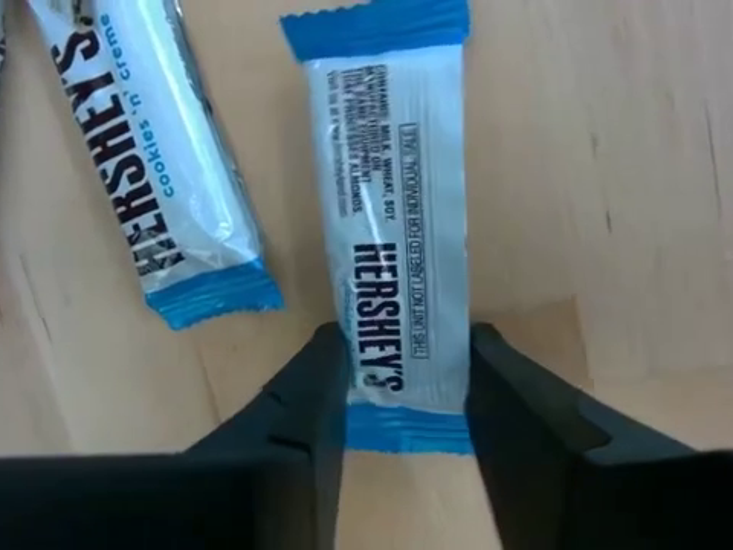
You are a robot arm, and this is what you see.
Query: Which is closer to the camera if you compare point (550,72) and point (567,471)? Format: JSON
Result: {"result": "point (567,471)"}
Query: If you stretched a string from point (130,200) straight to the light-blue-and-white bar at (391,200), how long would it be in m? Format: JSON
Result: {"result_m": 0.054}
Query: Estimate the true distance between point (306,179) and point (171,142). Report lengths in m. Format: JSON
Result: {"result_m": 0.027}
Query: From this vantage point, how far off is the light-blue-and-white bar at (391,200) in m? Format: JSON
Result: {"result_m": 0.086}
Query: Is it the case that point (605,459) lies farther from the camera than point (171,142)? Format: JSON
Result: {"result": false}
